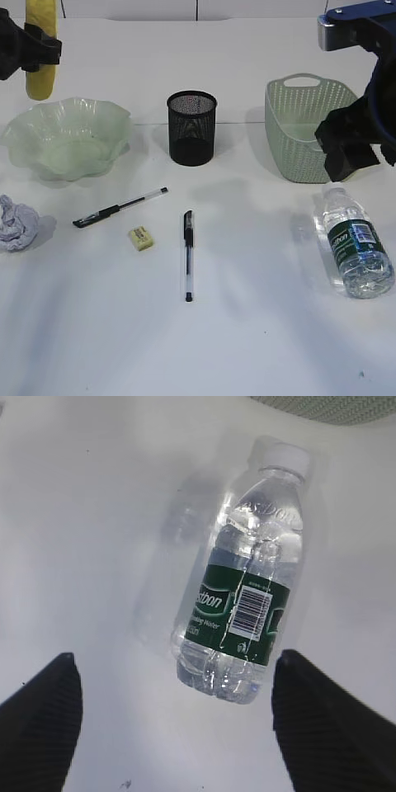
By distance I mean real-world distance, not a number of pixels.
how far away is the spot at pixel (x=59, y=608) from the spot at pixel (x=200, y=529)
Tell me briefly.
Close to 4.8 inches.

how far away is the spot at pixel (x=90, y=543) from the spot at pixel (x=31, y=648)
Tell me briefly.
Close to 3.5 inches.

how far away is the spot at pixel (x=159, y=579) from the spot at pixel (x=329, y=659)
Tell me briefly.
Close to 5.8 inches.

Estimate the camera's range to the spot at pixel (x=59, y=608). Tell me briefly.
Approximately 11.8 inches.

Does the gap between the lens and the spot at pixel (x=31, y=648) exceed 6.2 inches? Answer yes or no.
yes

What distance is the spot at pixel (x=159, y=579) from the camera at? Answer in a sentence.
It's 12.1 inches away.

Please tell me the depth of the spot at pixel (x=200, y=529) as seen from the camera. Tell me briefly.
Approximately 12.3 inches.

